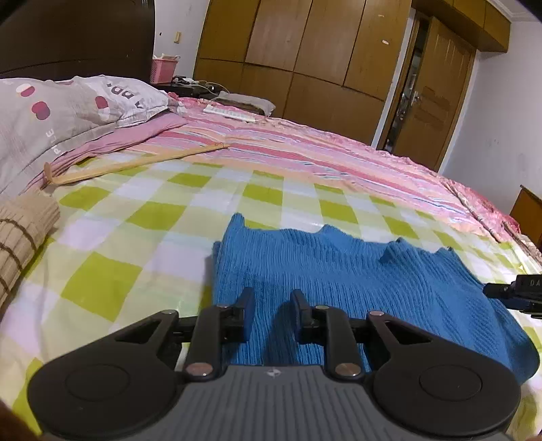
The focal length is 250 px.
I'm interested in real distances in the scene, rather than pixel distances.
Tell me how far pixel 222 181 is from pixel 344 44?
6.568ft

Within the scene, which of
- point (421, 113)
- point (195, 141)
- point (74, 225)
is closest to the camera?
point (74, 225)

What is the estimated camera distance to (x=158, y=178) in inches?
13.16

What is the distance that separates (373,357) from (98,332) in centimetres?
16.4

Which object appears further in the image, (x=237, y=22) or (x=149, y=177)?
(x=237, y=22)

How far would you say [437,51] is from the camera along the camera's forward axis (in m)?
1.695

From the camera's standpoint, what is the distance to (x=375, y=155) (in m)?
0.850

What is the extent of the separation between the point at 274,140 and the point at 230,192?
41.1cm

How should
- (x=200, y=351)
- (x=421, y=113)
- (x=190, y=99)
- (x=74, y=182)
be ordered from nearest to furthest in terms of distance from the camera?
(x=200, y=351), (x=74, y=182), (x=190, y=99), (x=421, y=113)

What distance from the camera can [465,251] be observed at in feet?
1.166

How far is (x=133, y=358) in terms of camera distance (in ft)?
0.189

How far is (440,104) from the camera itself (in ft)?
6.757

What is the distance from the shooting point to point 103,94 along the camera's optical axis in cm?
39.4

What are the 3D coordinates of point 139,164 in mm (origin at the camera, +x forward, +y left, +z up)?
(369, 224, 119)

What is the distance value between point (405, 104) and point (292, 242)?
270.8 centimetres

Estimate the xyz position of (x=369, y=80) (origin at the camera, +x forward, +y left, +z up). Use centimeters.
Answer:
(172.5, -80.5, 129.9)

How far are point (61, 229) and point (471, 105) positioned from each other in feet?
11.430

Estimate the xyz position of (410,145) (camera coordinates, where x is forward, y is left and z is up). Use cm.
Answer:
(234.2, -149.7, 98.5)

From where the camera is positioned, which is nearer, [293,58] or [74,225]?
[74,225]

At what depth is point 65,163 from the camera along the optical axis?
0.276 m

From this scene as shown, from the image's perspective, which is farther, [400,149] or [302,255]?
[400,149]

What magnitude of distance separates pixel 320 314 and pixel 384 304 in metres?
0.112

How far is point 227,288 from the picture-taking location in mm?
161
